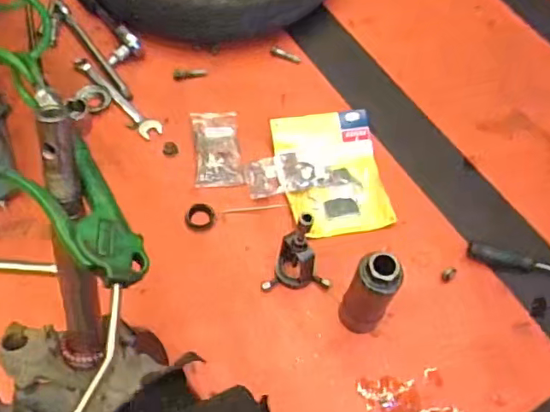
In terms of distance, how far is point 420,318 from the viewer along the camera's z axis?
2.518ft

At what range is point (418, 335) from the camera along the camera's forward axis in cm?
75.0

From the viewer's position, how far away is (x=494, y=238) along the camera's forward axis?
83.1 cm

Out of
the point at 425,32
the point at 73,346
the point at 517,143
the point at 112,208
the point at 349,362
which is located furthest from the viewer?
the point at 425,32

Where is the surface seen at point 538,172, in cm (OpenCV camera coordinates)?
(55.8, -7.0, 115.5)

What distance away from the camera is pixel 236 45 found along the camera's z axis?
948 millimetres

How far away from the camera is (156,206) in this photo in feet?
2.574

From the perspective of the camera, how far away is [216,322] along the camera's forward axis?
712 mm

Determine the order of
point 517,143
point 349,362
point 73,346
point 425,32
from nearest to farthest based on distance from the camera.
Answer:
1. point 73,346
2. point 349,362
3. point 517,143
4. point 425,32

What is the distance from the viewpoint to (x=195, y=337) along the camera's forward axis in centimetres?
70.0

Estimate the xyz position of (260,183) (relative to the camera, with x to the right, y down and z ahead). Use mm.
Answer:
(-22, -33, 803)

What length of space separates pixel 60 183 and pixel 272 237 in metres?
0.382

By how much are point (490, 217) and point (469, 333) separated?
20.3 cm

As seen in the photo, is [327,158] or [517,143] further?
[517,143]

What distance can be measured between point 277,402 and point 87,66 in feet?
2.053

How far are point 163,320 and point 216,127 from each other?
0.314m

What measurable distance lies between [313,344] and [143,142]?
403 millimetres

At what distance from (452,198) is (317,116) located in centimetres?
25.6

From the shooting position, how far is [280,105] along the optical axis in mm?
914

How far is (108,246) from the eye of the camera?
0.404 meters

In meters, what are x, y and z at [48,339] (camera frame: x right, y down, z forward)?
(-0.225, 0.132, 0.537)

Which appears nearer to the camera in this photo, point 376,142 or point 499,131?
point 376,142
